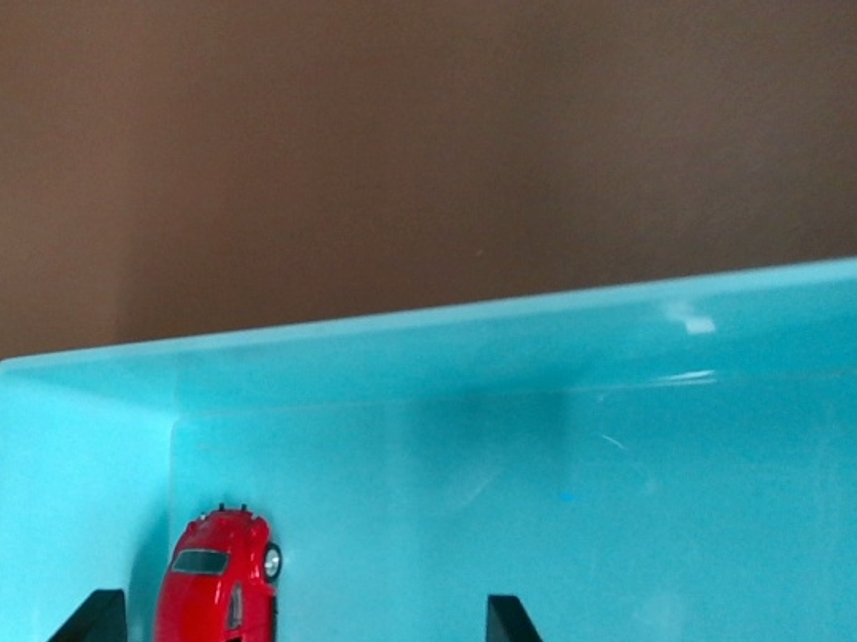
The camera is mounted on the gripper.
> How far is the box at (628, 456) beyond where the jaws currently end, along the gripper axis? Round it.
about 3 inches
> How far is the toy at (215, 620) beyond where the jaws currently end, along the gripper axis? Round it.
about 3 inches
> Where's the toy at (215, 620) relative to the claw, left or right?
left
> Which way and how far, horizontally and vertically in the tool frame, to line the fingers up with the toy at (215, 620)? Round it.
2 inches left, then 2 inches down
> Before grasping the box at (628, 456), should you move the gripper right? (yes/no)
yes
